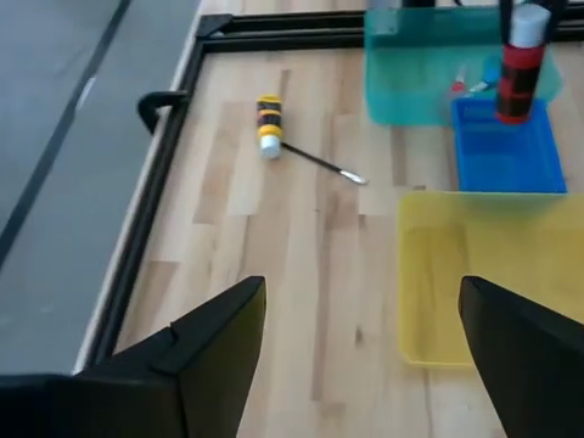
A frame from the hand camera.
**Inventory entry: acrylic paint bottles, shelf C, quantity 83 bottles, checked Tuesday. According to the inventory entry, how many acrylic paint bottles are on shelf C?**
The entry lists 83 bottles on shelf C.

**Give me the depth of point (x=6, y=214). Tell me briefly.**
Around 1.791 m.

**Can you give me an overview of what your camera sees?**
I see a light wooden tabletop with a dark frame along its edges and a grey floor off to the left. A yellow bottle and a thin brush lie on the wood, while teal, blue and yellow trays sit to the right. A red bottle with a pale cap is upright over the blue tray, and dark gripper fingers show at the bottom of the view.

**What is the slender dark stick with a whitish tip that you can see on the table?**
It looks like a thin paintbrush.

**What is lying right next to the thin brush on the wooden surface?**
A small yellow bottle with a white cap is lying next to the brush.

